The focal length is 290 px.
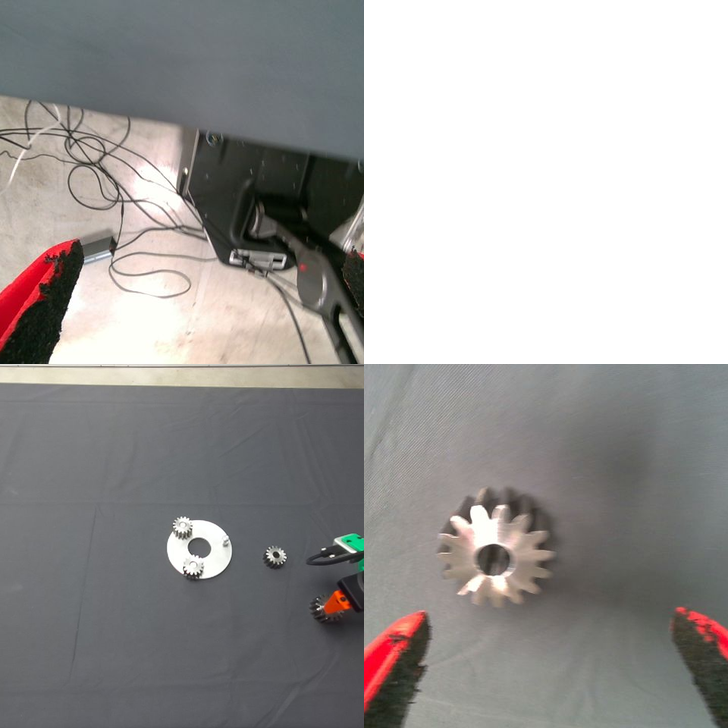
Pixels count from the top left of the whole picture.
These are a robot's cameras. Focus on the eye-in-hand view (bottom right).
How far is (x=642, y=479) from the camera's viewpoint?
14.6cm

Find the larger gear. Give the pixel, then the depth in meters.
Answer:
(496, 557), 0.144 meters

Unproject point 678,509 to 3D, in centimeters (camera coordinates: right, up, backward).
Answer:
(6.8, 1.9, -15.5)

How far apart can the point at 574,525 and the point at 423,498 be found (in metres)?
0.08

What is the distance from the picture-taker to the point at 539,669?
19.7cm

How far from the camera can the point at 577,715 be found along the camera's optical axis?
0.22 metres

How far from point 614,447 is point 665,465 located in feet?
0.09

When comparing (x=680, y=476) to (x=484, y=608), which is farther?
(x=484, y=608)

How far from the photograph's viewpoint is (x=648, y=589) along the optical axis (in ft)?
0.57

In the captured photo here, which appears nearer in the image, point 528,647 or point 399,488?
point 399,488

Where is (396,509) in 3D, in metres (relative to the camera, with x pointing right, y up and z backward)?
(-0.077, 0.019, -0.144)

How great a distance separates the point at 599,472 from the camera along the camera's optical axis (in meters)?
0.14

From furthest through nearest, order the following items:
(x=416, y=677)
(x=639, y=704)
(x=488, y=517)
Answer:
(x=639, y=704) > (x=488, y=517) > (x=416, y=677)

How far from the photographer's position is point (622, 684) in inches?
8.15

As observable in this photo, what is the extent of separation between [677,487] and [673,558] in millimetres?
41

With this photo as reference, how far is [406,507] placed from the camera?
144 mm

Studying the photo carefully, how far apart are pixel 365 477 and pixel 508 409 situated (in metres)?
0.08

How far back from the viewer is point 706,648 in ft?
0.27
